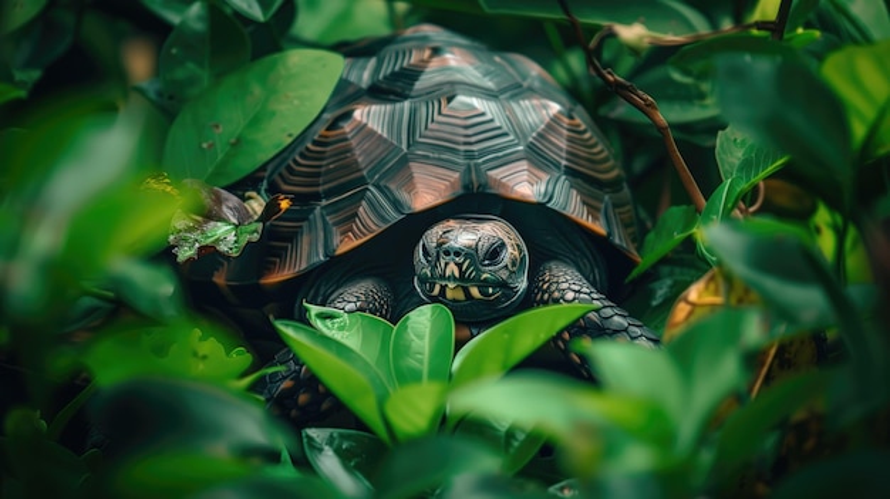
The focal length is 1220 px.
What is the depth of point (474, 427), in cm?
40.9
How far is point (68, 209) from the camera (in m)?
0.332
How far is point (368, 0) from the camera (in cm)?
67.3
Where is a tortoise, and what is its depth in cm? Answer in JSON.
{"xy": [440, 204], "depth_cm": 53.7}
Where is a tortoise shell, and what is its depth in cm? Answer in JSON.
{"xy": [431, 151], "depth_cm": 55.1}
